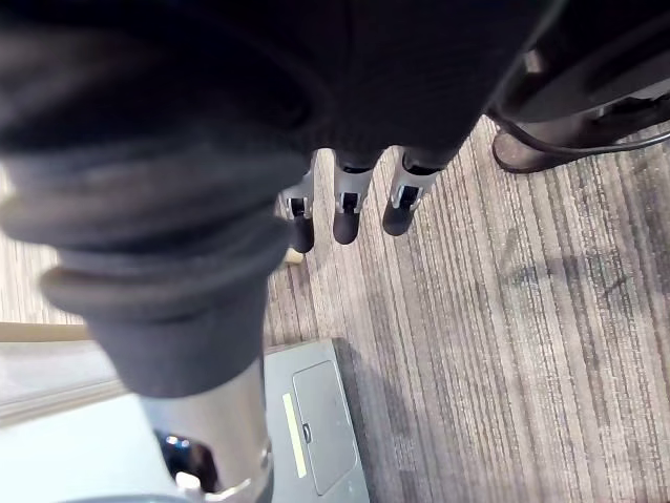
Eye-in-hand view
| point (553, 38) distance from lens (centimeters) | 6.9 |
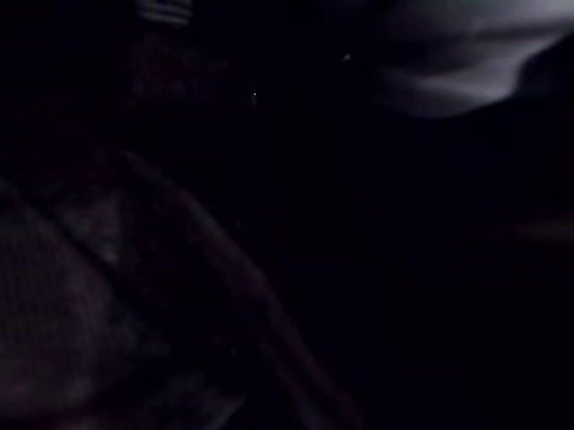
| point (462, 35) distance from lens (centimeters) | 16.2 |
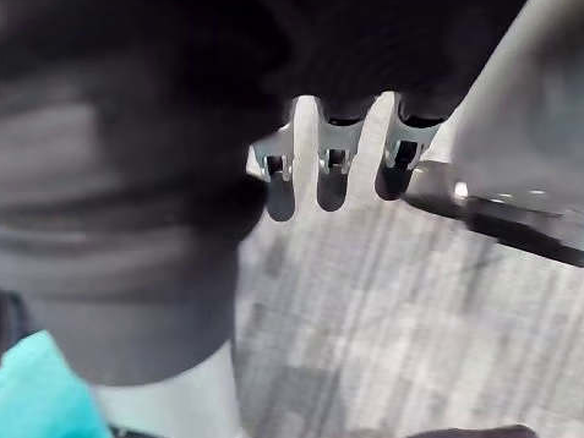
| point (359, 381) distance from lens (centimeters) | 55.3 |
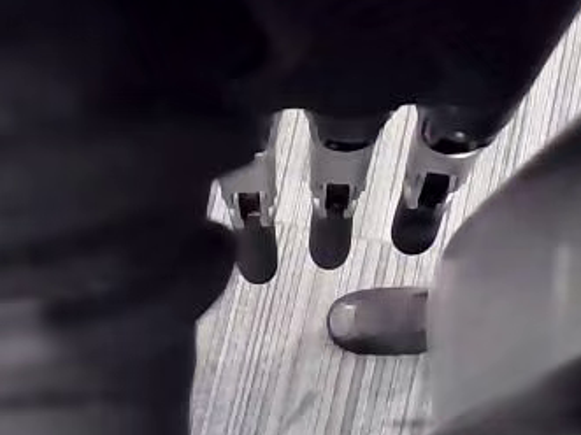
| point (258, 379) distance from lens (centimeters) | 55.9 |
